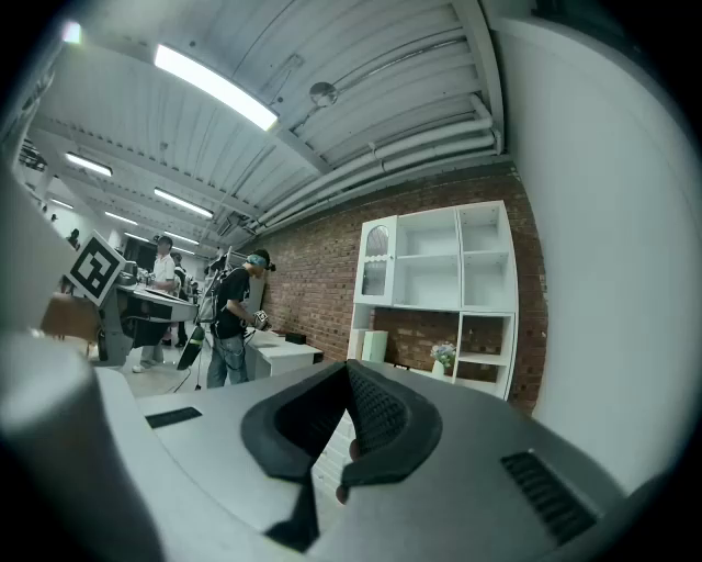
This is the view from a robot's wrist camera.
Length of the straight line joining pixel column 284, row 346 and pixel column 405, row 353?
[a] 2.090 metres
[b] 1.165 metres
b

What's the distance to pixel column 405, row 353 from the camera position?
[a] 1.178 metres
[b] 0.745 metres
a

depth of pixel column 421, row 352
[a] 0.760 metres
[b] 1.111 metres
[c] 1.623 metres
b

Pixel column 233, row 362 and pixel column 364, row 179: how much farther off is the second one?
[a] 0.263 metres
[b] 0.506 metres
b

I want the one farther from the camera, pixel column 440, row 346 or pixel column 284, row 346.
[a] pixel column 440, row 346
[b] pixel column 284, row 346
b

Pixel column 440, row 346 and pixel column 338, row 210: distance?
[a] 1.117 metres
[b] 1.864 metres
b

Measure pixel column 364, row 179 to pixel column 421, row 352, straight line.
[a] 1.054 metres
[b] 1.726 metres
b

is pixel column 338, row 210 further away than 0.8 metres from cam
[a] No
[b] Yes
b

